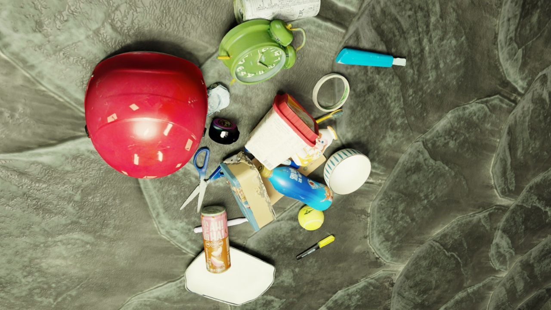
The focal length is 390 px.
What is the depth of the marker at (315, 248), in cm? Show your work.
Opposite edges: (296, 259), (334, 236)
True size parallel to the image plane ≈ 12.6 cm
Size in pixels = √((334 − 296)² + (259 − 236)²) = 44 px
Distance from the camera = focal length × true size ÷ size in pixels = 390 × 12.6 ÷ 44 = 111.7 cm
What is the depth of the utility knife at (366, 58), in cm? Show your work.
Opposite edges: (337, 55), (406, 61)
True size parallel to the image plane ≈ 15.1 cm
Size in pixels = √((406 − 337)² + (61 − 55)²) = 69 px
Distance from the camera = focal length × true size ÷ size in pixels = 390 × 15.1 ÷ 69 = 85.3 cm
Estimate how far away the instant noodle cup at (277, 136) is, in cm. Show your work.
Opposite edges: (305, 109), (259, 162)
True size parallel to the image plane ≈ 14.1 cm
Size in pixels = √((305 − 259)² + (162 − 109)²) = 70 px
Distance from the camera = focal length × true size ÷ size in pixels = 390 × 14.1 ÷ 70 = 78.6 cm
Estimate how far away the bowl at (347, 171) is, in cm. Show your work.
Opposite edges: (323, 171), (370, 171)
True size parallel to the image plane ≈ 11.5 cm
Size in pixels = 370 − 323 = 47 px
Distance from the camera = focal length × true size ÷ size in pixels = 390 × 11.5 ÷ 47 = 95.4 cm
